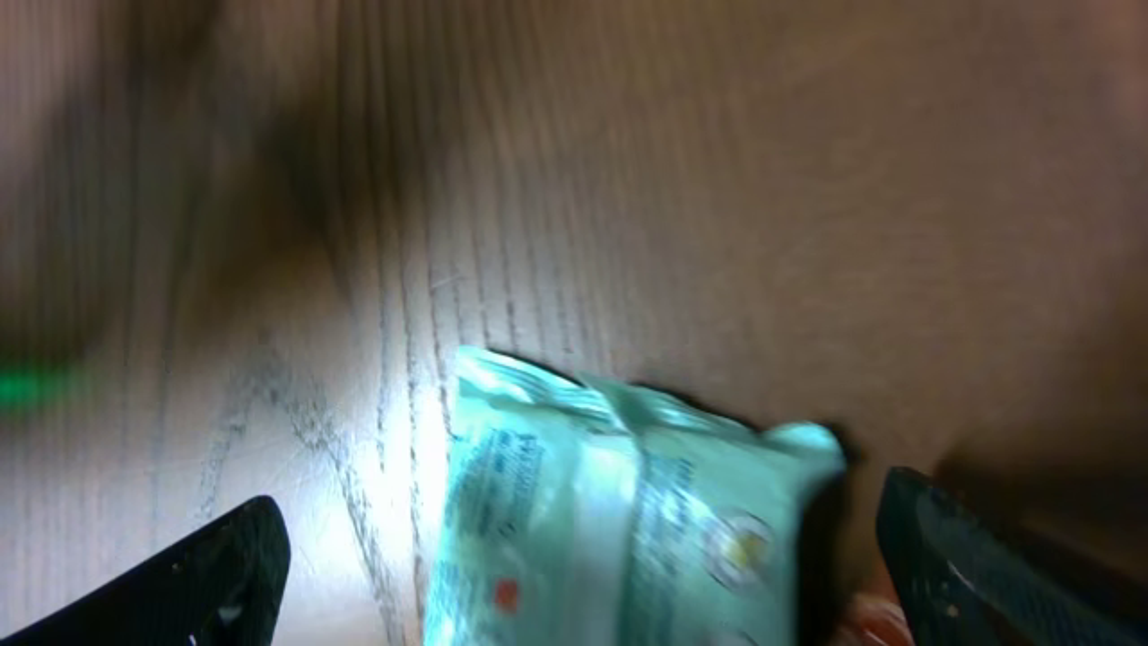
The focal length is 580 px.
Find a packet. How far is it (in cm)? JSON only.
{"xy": [628, 501], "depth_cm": 10.3}
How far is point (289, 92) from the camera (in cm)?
17.6
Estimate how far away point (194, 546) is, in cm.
7.1
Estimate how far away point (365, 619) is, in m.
0.150
